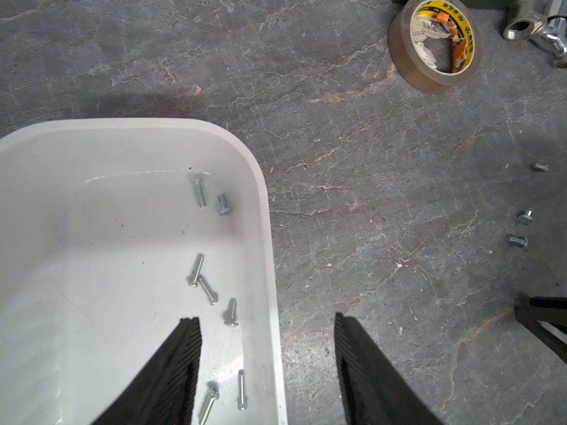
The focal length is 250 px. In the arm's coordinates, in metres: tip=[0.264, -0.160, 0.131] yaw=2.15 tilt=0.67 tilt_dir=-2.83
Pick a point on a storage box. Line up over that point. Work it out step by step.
Storage box: at (117, 123)
Going straight down, the gripper lands at: (234, 282)
Gap right in the picture ~ -0.075 m
Gap up in the picture ~ 0.095 m
Picture right, in the arm's axes = (cos(yaw), sin(yaw)) = (cos(2.15), sin(2.15)) = (-0.547, 0.837)
Picture up, in the arm's axes = (-sin(yaw), cos(yaw)) = (-0.837, -0.547)
Move = gap right * picture right + gap up * picture up = -0.075 * (-0.547, 0.837) + 0.095 * (-0.837, -0.547) = (-0.038, -0.115) m
Goal = tip + move = (0.264, -0.160) + (-0.038, -0.115) = (0.226, -0.275) m
Length of the move = sqrt((-0.038)**2 + (-0.115)**2) = 0.121 m
Lined up before moving (within 0.02 m)? 0.121 >= 0.02, so no
